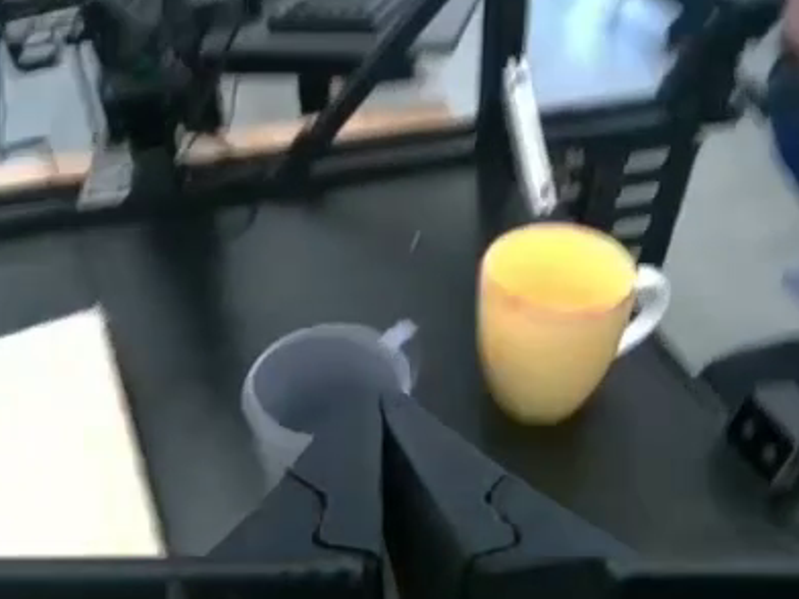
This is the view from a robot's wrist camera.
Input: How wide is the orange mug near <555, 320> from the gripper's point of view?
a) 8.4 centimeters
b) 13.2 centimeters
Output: a) 8.4 centimeters
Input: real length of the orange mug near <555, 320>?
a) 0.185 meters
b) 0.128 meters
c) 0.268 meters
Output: b) 0.128 meters
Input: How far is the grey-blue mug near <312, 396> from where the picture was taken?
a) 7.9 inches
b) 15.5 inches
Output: b) 15.5 inches
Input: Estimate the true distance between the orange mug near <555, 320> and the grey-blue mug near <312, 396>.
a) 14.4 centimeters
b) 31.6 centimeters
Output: a) 14.4 centimeters
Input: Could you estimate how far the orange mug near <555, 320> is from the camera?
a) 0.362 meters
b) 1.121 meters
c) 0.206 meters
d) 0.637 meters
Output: a) 0.362 meters
